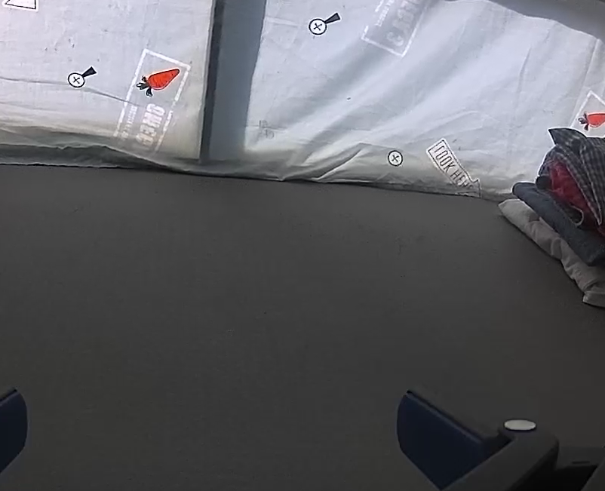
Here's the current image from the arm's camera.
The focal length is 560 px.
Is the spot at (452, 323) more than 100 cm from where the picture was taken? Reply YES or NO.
NO
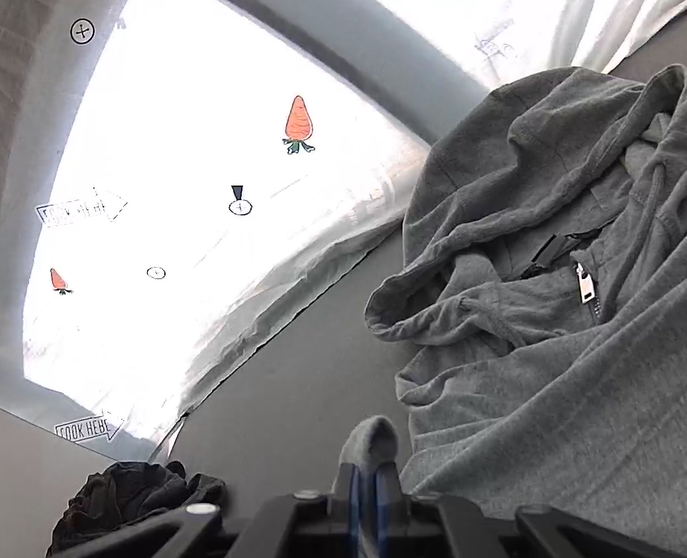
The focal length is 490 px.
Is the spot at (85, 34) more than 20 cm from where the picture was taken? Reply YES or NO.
YES
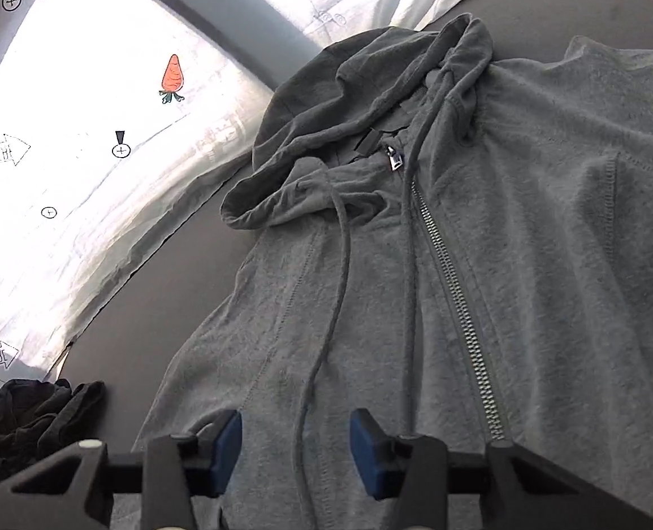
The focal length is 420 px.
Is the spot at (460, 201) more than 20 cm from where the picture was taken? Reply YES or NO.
YES
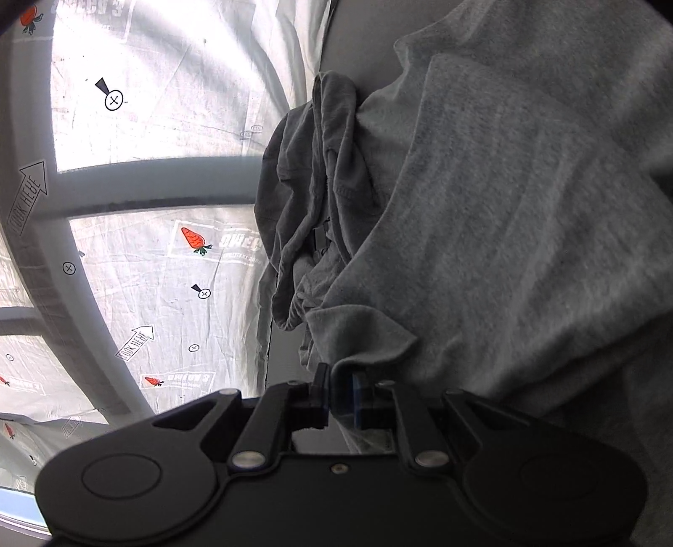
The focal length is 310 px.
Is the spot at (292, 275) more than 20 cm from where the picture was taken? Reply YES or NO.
YES
